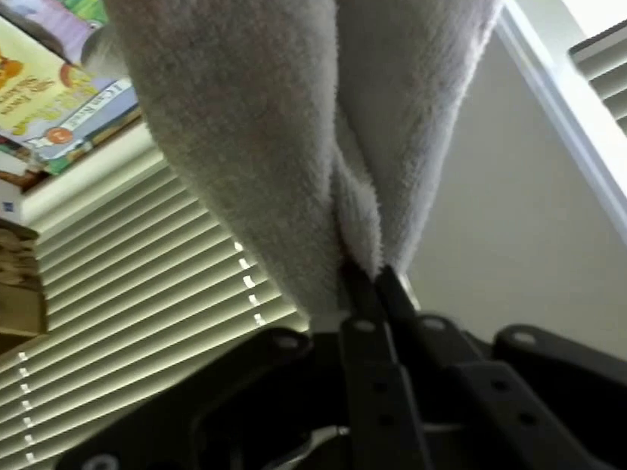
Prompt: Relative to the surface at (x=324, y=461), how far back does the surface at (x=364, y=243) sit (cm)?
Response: about 5.6cm

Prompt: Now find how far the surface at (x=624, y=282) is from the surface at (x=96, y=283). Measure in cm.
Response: about 51.0cm

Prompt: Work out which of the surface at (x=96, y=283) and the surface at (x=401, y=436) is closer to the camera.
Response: the surface at (x=401, y=436)

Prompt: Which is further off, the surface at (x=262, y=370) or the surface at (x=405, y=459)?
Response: the surface at (x=262, y=370)

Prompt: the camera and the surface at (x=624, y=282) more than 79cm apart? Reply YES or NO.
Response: NO

